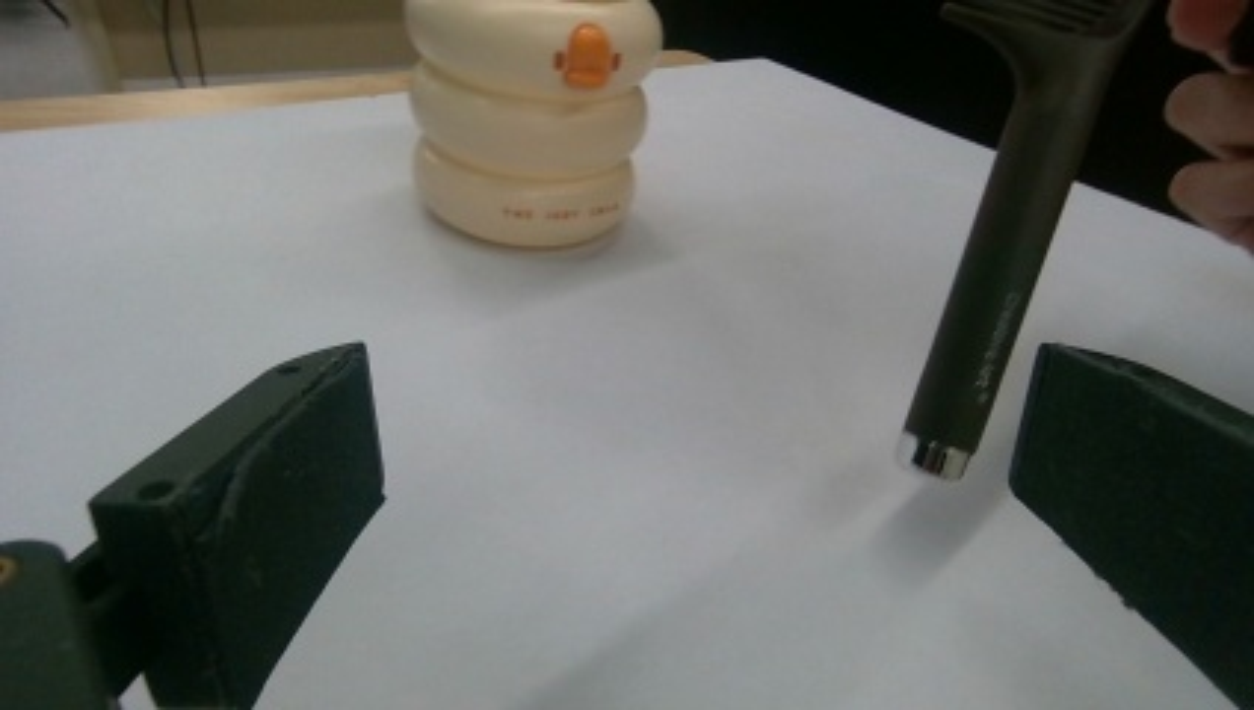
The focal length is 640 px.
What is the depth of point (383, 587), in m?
0.155
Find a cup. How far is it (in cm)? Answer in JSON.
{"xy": [524, 134], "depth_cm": 24.7}
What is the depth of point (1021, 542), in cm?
19.7
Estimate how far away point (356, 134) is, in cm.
35.2
